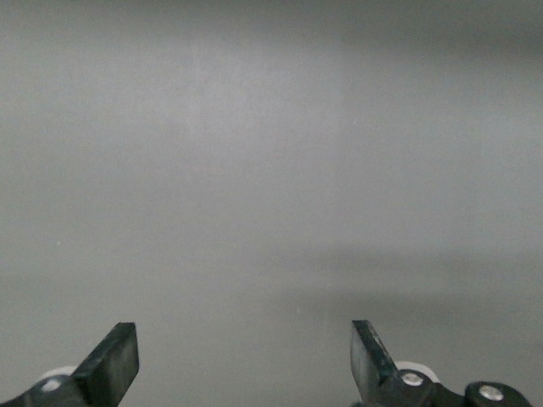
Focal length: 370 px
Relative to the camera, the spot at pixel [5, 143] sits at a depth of 557 millimeters.
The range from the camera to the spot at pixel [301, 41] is 512 millimeters.
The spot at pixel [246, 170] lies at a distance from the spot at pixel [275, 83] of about 130 millimeters.
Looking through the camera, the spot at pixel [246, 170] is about 539 millimeters away.
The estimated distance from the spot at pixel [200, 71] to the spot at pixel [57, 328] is 471 millimeters.
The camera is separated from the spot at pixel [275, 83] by 521 millimeters.
